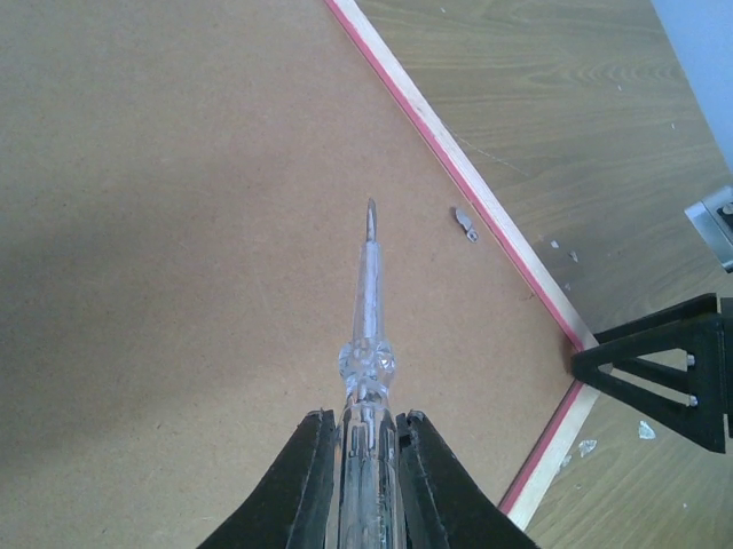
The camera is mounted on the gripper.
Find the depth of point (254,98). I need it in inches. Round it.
Close to 9 inches.
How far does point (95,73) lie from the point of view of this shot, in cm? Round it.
About 20 centimeters from the camera.
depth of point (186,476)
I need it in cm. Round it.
About 18 centimeters.
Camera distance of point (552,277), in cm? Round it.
31 centimeters or so.
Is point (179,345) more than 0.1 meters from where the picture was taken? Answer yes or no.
yes
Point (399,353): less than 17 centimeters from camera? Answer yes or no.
no
